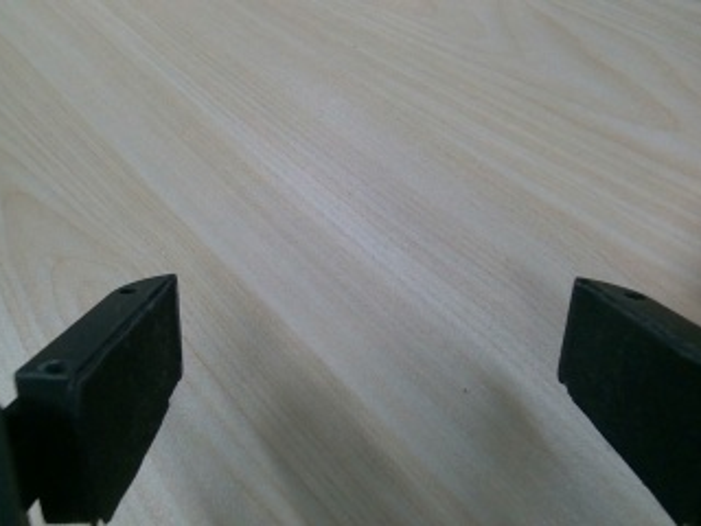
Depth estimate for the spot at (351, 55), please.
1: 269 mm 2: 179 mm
2: 179 mm
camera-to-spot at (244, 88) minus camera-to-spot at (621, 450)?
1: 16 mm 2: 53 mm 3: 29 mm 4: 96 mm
4: 96 mm
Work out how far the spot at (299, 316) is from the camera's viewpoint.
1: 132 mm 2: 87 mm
1: 132 mm
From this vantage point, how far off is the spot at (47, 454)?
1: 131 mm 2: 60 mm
2: 60 mm
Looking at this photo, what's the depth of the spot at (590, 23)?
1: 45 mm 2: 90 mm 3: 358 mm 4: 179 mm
4: 179 mm
